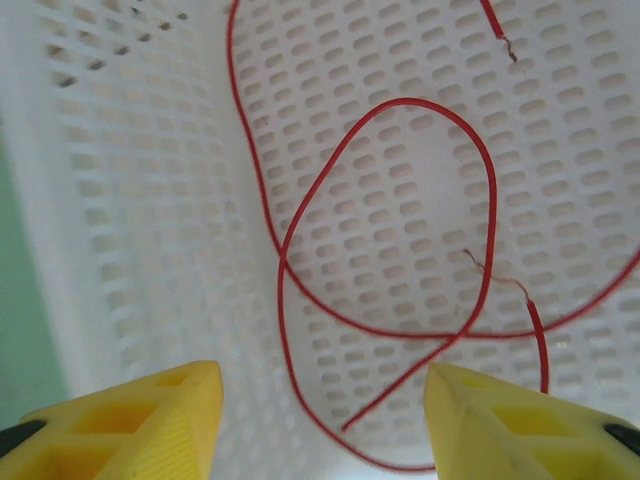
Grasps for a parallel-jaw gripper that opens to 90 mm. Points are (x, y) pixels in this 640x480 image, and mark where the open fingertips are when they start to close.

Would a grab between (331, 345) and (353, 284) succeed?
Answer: Yes

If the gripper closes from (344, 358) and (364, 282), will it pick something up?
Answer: Yes

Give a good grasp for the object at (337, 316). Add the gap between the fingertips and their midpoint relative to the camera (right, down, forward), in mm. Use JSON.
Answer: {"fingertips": [[347, 345], [364, 299]], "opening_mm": 26, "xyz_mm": [19, 42, 200]}

